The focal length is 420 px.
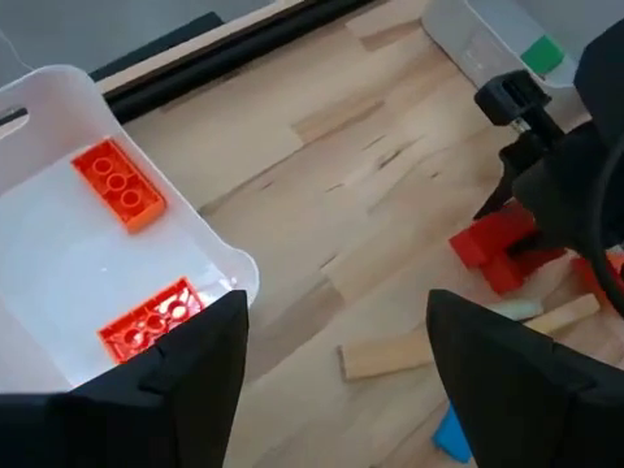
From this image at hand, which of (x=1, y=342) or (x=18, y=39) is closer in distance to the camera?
(x=1, y=342)

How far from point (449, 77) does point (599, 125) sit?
250 millimetres

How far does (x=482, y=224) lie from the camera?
349 millimetres

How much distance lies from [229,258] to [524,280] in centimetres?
24.3

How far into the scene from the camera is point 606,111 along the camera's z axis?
0.646 feet

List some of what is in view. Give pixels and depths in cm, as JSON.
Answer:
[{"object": "green block", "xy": [544, 55], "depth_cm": 44.1}]

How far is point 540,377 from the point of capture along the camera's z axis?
65 mm

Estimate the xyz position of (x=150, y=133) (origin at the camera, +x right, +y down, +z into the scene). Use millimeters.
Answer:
(-134, -83, 343)

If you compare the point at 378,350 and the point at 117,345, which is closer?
the point at 117,345

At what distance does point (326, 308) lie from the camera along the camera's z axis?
0.327 m

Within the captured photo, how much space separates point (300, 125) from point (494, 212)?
18.1 centimetres

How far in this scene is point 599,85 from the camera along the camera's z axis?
0.197m

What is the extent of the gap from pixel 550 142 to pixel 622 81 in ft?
0.335

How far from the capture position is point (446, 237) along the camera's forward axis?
36.8cm

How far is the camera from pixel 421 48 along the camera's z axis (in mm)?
431

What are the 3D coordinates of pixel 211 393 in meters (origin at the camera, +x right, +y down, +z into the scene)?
(-0.018, 0.029, 0.076)

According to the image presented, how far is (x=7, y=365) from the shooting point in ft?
0.740
